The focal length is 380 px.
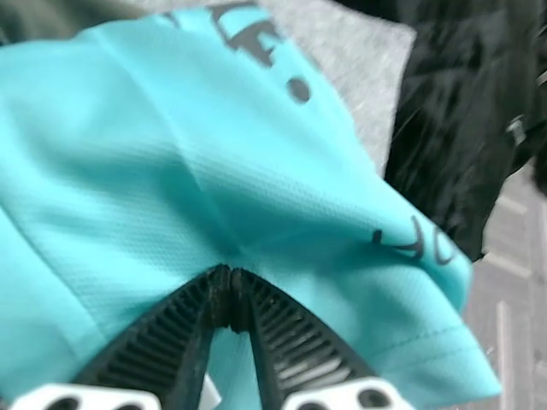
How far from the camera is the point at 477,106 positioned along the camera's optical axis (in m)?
0.58

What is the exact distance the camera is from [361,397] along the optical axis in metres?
0.07

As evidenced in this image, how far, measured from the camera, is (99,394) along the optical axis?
7.2 centimetres

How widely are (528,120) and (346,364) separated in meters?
0.73

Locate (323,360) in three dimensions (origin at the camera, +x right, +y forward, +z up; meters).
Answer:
(0.010, 0.088, -0.035)

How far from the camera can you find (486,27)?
55.5 centimetres

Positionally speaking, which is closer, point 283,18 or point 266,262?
point 266,262

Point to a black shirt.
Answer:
(461, 128)

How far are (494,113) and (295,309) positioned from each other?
2.029 feet

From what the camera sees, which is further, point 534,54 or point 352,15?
point 534,54

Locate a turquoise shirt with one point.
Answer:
[172, 154]

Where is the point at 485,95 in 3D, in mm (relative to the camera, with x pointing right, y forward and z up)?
(309, 583, 166)

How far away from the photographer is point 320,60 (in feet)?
0.83

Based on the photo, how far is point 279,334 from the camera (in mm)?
97

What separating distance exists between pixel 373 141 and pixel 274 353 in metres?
0.18

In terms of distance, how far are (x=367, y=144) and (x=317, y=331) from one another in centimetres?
16.2

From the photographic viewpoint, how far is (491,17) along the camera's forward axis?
0.56 metres

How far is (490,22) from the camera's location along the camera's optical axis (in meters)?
0.56

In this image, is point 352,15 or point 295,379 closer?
point 295,379
